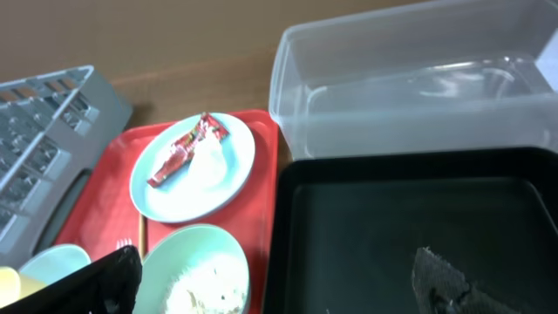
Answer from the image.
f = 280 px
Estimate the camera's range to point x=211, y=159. Roughly 38.6 cm.
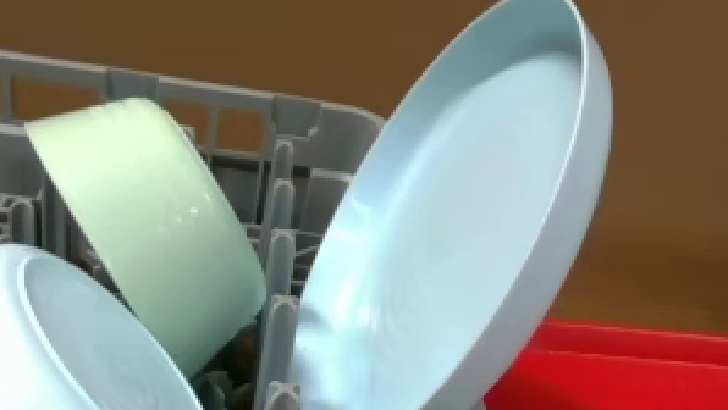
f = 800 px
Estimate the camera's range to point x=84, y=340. Roughly 21.5 cm.
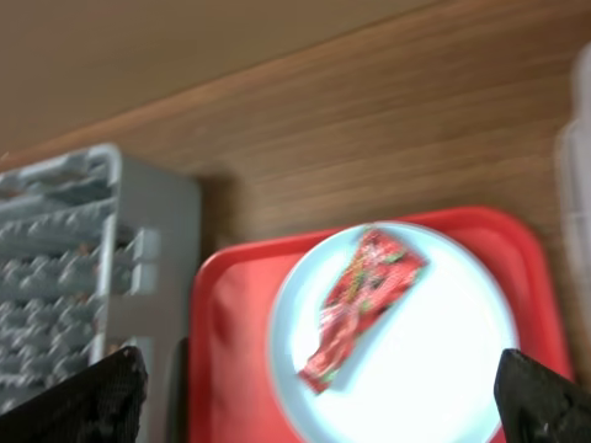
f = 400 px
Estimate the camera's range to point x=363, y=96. Roughly 37.5 cm.
